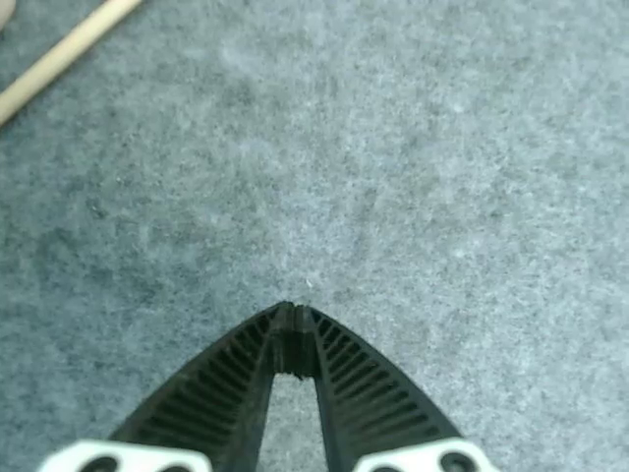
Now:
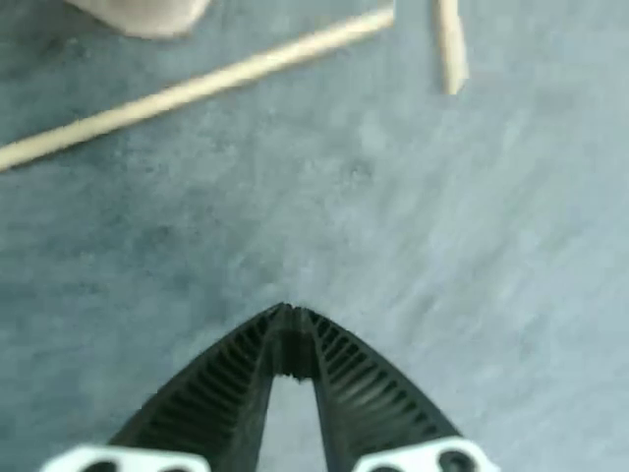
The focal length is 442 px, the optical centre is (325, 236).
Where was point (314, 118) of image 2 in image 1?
[168, 62]
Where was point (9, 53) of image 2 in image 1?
out of view
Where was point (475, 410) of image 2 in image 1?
[441, 305]
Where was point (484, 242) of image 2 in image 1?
[399, 130]
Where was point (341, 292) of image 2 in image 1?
[260, 235]
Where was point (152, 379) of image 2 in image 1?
[97, 381]
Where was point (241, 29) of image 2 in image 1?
out of view
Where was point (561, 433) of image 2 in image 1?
[545, 298]
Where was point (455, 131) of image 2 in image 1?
[330, 19]
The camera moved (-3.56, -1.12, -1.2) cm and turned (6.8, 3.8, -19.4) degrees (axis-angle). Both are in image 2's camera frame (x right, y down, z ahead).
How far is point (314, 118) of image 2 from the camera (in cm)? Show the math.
In image 1: (168, 62)
Lens distortion: small
Corrected for the turn = (168, 62) rotated by (-6.8, -3.8, 19.4) degrees = (200, 71)
Parallax in x = 200 - 314 = -114 px
Pixels from centre = 200 - 325 = -125 px
Depth = (focal length * move right - pixels from centre * move ahead) / parallax = (442 * (-3.56) - (-125) * (-1.2)) / (-114) = (-1573.52 - 150) / (-114) = -1723.52 / (-114) = 15.1 cm
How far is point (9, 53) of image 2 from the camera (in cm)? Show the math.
In image 1: out of view, so can't triangulate
Estimated depth ~ 13.3 cm
